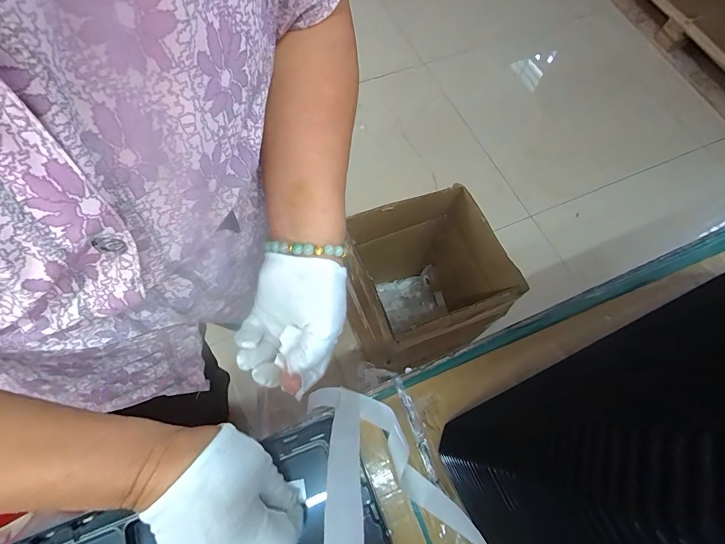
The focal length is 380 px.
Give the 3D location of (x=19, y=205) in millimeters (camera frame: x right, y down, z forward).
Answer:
(-138, -27, 153)

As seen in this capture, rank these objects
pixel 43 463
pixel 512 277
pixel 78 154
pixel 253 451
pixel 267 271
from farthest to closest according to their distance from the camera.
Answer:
pixel 512 277 → pixel 267 271 → pixel 253 451 → pixel 43 463 → pixel 78 154

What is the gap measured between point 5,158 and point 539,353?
39.6cm

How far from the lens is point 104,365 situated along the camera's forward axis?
1.117 feet

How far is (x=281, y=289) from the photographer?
1.024ft

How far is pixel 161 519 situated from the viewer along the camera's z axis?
255mm

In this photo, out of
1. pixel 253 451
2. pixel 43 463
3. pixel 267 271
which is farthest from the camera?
pixel 267 271

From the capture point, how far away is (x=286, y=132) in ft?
0.981

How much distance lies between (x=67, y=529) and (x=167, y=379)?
0.146 m

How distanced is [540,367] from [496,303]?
13.46 inches

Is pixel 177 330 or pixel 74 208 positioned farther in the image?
pixel 177 330

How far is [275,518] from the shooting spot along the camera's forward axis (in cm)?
26.4

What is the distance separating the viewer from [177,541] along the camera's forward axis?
0.248 m

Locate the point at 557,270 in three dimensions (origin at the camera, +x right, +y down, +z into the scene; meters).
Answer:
(0.602, -0.006, 1.174)

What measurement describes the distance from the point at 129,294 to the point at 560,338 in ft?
1.198

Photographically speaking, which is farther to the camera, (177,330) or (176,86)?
(177,330)

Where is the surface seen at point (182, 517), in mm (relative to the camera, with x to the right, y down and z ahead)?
(-118, 161, 249)

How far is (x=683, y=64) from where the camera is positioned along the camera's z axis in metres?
1.506

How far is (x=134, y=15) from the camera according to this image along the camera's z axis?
0.151 m

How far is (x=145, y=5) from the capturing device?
0.150m

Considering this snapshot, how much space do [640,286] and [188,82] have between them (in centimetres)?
44.7

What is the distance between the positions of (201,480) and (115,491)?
0.167 ft

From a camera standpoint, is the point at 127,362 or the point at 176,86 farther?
the point at 127,362
